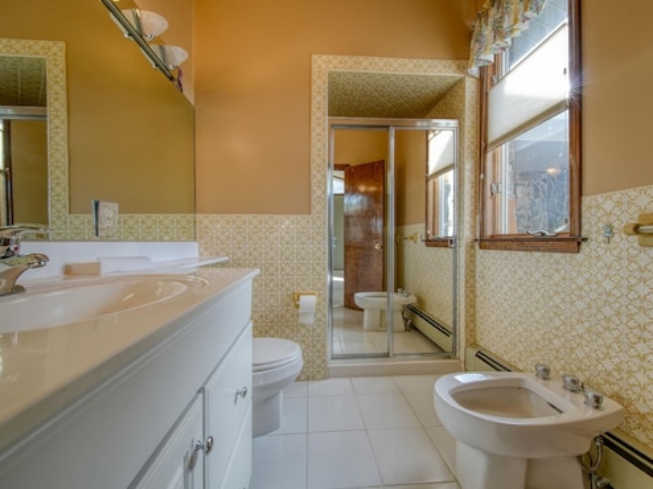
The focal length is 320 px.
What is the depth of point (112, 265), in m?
1.18
